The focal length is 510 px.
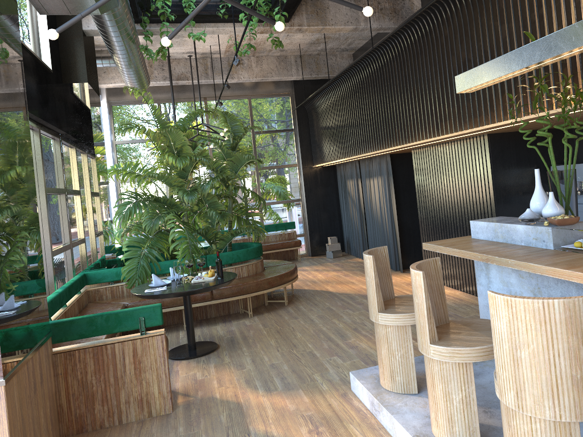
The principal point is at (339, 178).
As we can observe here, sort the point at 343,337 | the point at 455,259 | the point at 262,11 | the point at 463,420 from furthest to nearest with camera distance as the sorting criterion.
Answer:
the point at 455,259 → the point at 262,11 → the point at 343,337 → the point at 463,420

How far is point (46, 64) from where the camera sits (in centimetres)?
587

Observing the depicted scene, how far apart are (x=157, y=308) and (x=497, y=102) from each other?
354 cm

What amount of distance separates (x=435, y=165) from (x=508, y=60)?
3.56 meters

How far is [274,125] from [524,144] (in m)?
6.71

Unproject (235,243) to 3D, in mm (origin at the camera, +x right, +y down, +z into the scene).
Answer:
(-1655, 1045, 8031)

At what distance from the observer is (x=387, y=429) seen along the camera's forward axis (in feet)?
10.8

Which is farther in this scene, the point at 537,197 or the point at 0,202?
the point at 537,197

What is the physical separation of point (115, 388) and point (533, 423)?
10.2 feet

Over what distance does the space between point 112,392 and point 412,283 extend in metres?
2.53

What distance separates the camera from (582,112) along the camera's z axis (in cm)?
436

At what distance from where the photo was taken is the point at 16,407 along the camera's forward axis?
114 inches

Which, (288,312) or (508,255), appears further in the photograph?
(288,312)

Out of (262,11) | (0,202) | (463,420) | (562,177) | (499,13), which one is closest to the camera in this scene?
(463,420)

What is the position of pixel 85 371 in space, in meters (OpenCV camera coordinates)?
(-1.89, 1.45, 3.77)

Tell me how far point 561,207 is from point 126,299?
5.21 metres

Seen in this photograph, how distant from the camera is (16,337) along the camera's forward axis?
301 centimetres

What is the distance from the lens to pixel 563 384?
6.46ft

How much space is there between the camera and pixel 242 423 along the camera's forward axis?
3629mm

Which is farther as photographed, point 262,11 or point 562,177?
point 262,11

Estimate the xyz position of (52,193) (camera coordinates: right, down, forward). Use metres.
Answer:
(-3.27, 0.17, 5.75)

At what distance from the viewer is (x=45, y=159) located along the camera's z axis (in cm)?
587

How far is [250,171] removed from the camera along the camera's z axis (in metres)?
11.4
